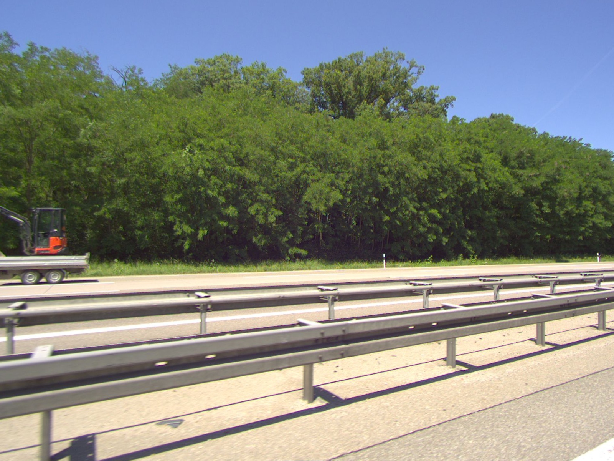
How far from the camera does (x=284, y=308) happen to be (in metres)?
8.11

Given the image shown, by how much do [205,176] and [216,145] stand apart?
2197 millimetres

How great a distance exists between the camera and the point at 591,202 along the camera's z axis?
50877mm

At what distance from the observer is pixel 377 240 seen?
3874 cm

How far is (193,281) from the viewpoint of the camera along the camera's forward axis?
1500 cm

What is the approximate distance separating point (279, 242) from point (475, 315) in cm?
2754

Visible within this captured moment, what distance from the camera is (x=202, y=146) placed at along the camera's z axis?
27.1 metres

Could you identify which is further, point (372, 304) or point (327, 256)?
point (327, 256)

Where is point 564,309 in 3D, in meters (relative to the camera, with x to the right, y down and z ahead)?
(3.58, 1.06, 5.24)

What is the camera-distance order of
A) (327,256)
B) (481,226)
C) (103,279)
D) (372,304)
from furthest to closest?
(481,226) > (327,256) > (103,279) > (372,304)

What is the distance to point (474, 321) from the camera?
163 inches

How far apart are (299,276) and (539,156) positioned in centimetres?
3931

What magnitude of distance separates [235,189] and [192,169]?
4.20 metres

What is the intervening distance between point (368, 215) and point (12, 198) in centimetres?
2537

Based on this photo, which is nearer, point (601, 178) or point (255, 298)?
point (255, 298)

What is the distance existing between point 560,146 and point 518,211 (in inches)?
355

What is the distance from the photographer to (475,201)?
3991 centimetres

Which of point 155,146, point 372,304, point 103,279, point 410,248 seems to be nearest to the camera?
point 372,304

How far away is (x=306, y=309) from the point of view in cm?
792

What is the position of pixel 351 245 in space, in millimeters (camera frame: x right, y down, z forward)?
(4341, 1419, 37143)

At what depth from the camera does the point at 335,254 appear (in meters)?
35.1

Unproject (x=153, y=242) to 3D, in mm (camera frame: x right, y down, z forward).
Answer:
(-11971, 895, 29494)

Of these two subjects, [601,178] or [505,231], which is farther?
[601,178]
